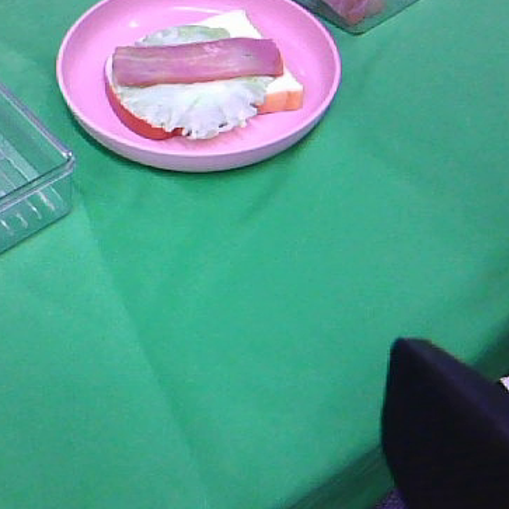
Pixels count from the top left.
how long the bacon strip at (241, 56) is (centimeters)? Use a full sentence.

The longest side of the bacon strip at (241, 56) is approximately 12.6cm.

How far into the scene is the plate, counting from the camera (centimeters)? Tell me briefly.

The plate appears at a camera distance of 57.8cm.

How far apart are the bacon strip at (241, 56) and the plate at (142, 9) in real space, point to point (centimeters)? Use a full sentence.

The vector from the bacon strip at (241, 56) to the plate at (142, 9) has a length of 11.4cm.

